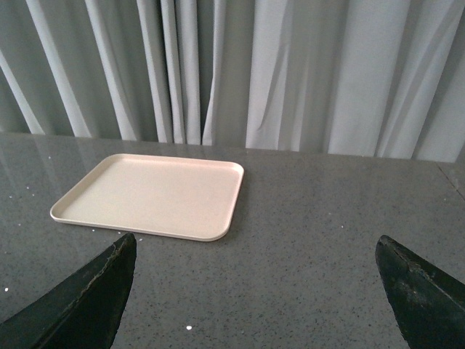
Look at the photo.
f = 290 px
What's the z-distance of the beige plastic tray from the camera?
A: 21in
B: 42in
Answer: A
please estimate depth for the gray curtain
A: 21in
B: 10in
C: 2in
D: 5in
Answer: A
